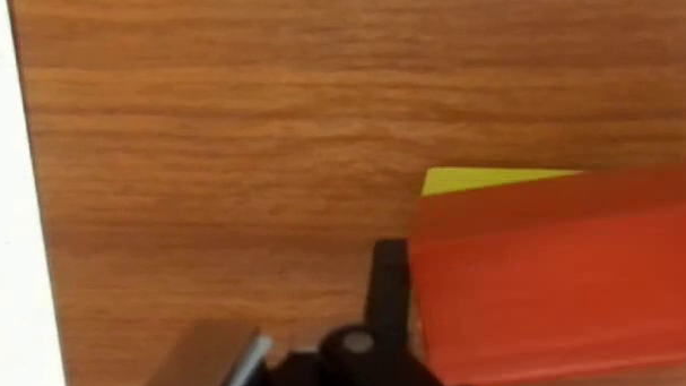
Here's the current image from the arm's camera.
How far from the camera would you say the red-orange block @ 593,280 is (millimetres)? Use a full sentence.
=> From the viewpoint of this photo, the red-orange block @ 593,280 is 135 mm away.
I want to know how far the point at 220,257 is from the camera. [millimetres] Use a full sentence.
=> The estimated depth of the point at 220,257 from the camera is 210 mm.
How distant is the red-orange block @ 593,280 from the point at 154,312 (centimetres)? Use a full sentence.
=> The direct distance between the point at 154,312 and the red-orange block @ 593,280 works out to 12.2 cm.
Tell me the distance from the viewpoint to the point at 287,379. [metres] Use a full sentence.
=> From the lens, the point at 287,379 is about 0.120 m away.
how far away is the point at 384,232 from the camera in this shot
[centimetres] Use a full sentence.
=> Measured from the camera, the point at 384,232 is 20.0 cm away.
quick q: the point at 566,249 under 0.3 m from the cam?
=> Yes.
